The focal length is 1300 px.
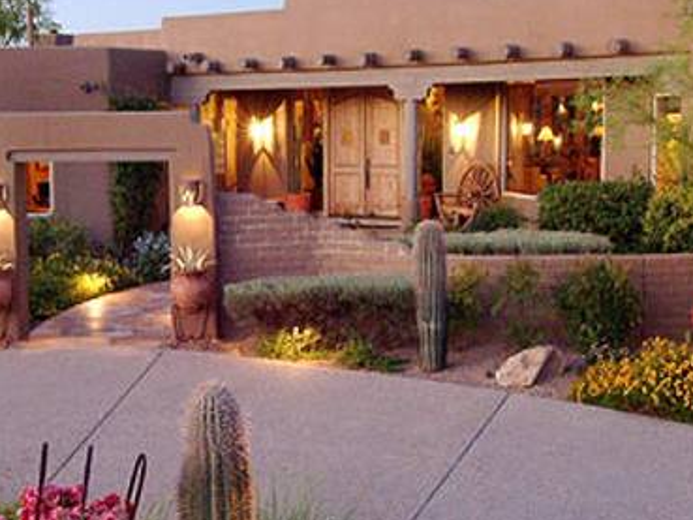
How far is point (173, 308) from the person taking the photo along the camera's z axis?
13479 mm

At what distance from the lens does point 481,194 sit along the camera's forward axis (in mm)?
21907

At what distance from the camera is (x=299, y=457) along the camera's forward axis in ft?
30.4

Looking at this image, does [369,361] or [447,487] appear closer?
[447,487]

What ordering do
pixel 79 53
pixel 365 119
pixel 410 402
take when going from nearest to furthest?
pixel 410 402 → pixel 79 53 → pixel 365 119

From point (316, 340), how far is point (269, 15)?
417 inches

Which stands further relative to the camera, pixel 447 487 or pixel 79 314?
pixel 79 314

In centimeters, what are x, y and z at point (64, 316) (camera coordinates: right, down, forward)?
(-328, 65, 1492)

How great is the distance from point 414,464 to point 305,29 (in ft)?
44.2

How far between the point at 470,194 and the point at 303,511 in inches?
622

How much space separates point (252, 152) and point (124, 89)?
439cm

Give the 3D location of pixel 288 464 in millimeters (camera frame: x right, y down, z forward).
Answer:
(-409, 1441, 9100)

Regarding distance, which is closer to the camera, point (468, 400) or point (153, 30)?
point (468, 400)

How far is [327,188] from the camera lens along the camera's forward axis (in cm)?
2398

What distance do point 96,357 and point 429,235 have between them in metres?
3.26

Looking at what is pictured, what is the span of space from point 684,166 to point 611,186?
394 centimetres

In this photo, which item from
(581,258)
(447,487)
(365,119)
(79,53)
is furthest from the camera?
(365,119)

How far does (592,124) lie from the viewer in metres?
17.5

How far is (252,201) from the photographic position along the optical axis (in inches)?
579

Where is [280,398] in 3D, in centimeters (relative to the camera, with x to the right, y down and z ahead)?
(-54, 114, 1062)

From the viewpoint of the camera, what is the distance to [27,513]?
19.3 ft

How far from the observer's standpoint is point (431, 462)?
9.11 metres

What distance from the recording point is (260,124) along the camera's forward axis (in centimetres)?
2428
